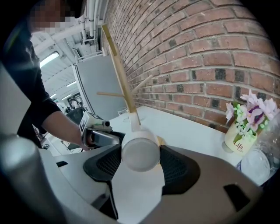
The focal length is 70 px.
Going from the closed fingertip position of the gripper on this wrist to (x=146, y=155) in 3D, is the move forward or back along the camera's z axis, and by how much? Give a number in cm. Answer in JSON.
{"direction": "back", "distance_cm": 2.6}

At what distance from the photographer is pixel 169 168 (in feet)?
0.214

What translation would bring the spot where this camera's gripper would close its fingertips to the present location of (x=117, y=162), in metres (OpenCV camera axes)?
(-0.026, 0.018, -0.028)

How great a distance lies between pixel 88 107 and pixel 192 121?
104.6 cm

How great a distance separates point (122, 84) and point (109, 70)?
2.875ft

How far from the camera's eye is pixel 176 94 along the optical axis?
1.135 ft

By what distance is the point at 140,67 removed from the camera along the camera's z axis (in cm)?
49.5

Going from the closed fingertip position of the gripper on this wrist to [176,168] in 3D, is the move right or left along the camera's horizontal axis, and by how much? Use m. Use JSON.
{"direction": "right", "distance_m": 0.047}

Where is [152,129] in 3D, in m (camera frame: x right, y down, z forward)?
(0.064, 0.089, 0.352)

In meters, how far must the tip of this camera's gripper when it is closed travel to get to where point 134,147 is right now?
0.027

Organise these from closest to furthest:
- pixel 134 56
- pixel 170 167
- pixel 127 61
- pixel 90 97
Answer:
pixel 170 167 < pixel 134 56 < pixel 127 61 < pixel 90 97

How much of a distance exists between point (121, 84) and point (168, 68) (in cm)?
31.6

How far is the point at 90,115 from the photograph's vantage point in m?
0.189

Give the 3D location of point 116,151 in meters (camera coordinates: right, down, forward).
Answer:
(-0.033, 0.053, 0.080)

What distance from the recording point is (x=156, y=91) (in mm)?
481

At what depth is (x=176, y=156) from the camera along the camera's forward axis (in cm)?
5.9

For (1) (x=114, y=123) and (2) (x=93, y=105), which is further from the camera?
(2) (x=93, y=105)

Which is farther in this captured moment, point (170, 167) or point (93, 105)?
point (93, 105)

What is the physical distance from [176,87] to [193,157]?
36.5cm

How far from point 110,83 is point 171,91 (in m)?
0.780

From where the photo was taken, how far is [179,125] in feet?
1.037

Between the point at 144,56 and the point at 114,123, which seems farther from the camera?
the point at 114,123

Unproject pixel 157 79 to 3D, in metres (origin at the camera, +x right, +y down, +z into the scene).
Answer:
(0.113, -0.231, 0.419)

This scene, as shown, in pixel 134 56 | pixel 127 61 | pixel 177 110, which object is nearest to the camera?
pixel 177 110

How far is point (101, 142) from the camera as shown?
0.144 metres

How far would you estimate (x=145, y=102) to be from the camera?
0.693 m

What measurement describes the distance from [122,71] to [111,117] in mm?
887
